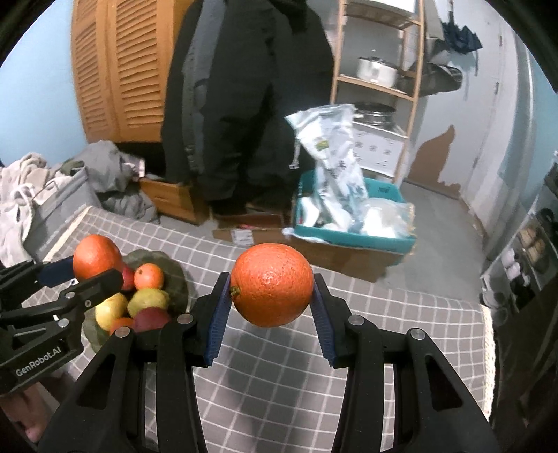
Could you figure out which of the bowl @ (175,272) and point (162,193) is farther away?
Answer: I'd go with point (162,193).
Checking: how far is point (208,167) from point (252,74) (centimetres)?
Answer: 28.9 cm
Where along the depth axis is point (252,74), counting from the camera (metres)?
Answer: Depth: 0.450 m.
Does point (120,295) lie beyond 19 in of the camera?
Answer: No
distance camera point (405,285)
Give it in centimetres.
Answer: It's 79.3 cm away.
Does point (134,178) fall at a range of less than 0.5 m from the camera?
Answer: No
